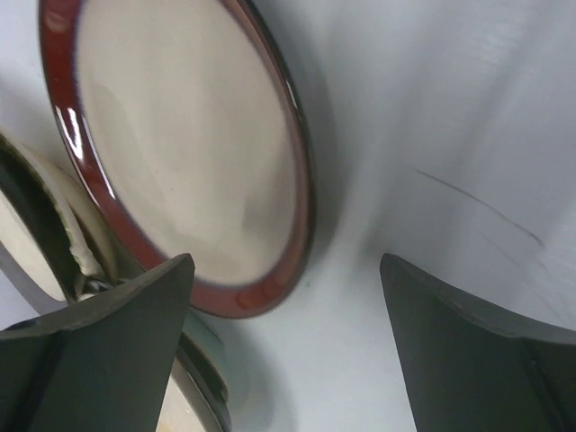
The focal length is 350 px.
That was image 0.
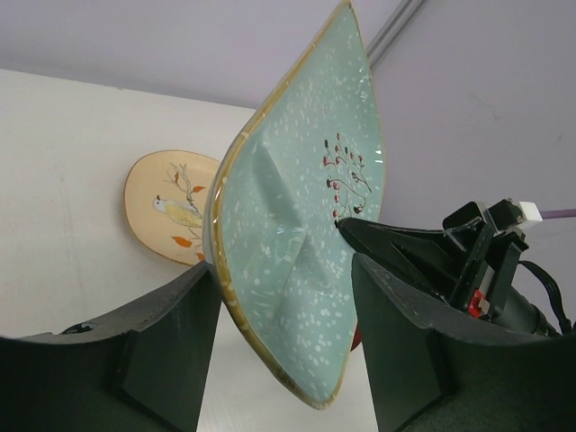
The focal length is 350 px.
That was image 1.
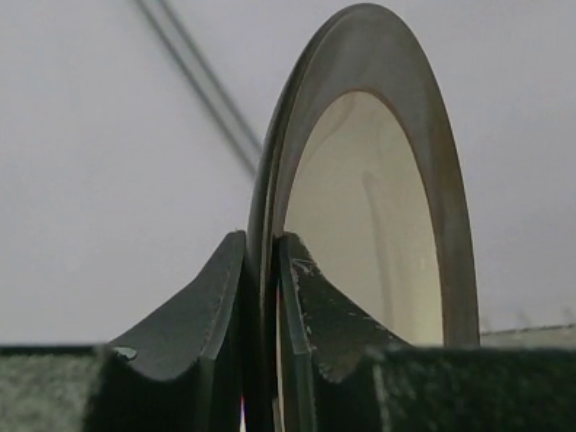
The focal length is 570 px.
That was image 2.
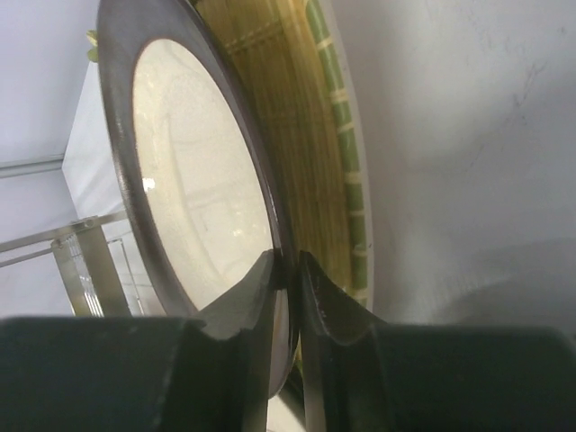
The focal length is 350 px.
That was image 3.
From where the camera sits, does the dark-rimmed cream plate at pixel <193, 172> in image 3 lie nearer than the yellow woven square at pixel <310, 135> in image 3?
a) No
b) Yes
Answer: a) No
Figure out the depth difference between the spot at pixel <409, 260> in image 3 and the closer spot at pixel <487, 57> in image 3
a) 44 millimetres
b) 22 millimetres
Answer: a) 44 millimetres
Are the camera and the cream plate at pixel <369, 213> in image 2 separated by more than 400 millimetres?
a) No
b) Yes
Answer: a) No
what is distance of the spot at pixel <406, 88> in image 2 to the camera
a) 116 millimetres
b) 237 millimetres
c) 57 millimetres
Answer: b) 237 millimetres
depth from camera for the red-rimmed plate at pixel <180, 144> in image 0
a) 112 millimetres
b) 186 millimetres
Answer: b) 186 millimetres
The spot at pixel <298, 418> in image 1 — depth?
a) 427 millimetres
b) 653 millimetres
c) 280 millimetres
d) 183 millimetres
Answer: a) 427 millimetres
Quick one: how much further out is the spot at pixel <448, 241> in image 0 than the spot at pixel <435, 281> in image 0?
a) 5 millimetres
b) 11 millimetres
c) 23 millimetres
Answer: c) 23 millimetres
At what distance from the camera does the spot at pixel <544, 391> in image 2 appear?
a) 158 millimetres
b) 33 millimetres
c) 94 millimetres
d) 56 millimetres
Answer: b) 33 millimetres
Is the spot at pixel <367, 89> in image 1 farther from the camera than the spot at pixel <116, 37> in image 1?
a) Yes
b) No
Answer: b) No
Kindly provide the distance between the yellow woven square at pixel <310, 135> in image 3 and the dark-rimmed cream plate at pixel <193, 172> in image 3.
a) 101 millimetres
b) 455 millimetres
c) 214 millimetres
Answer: a) 101 millimetres
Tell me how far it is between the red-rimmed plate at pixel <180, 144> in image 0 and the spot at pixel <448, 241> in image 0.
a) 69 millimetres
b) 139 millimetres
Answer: b) 139 millimetres
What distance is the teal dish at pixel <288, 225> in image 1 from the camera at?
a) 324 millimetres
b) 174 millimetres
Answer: b) 174 millimetres
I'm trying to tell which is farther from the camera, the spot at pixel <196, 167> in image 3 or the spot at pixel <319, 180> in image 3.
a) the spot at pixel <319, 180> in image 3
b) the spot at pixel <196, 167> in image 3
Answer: b) the spot at pixel <196, 167> in image 3
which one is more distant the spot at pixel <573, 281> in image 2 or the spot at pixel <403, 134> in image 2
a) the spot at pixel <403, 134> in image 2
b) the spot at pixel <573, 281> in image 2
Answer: b) the spot at pixel <573, 281> in image 2
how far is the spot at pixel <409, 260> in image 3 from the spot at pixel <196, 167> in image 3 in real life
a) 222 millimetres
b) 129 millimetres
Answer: b) 129 millimetres
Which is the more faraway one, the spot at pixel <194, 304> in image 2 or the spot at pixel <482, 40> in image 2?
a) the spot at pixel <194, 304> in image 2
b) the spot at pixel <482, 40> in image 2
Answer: b) the spot at pixel <482, 40> in image 2
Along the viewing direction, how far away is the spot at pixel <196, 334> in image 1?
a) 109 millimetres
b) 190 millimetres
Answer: a) 109 millimetres
